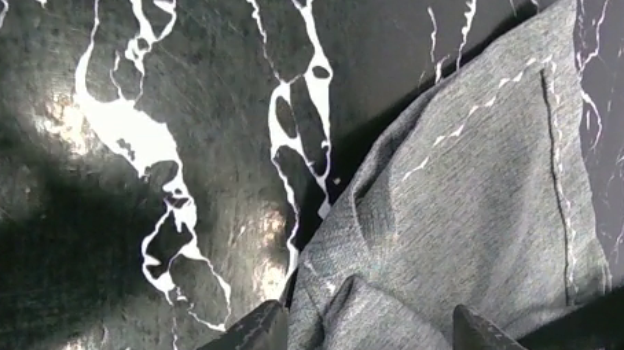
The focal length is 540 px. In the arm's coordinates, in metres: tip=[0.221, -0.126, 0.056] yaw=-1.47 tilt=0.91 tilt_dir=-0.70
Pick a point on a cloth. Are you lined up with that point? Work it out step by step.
Cloth: at (465, 207)
Going straight down, the gripper lands at: (275, 270)
Offset right in the image ≈ 0.096 m
Offset up in the image ≈ 0.010 m
Image right, in the arm's axes = (cos(yaw), sin(yaw)) = (cos(-1.47), sin(-1.47)) = (0.101, -0.995)
Image up, in the arm's axes = (-sin(yaw), cos(yaw)) = (0.995, 0.101)
Move = offset right × image right + offset up × image up = 0.096 × (0.101, -0.995) + 0.010 × (0.995, 0.101) = (0.020, -0.095) m
Goal = tip + move = (0.221, -0.126) + (0.020, -0.095) = (0.241, -0.221) m
Length of the move = √(0.020² + (-0.095)²) = 0.097 m
Lined up (within 0.02 m)? 0.097 ≥ 0.02, so no
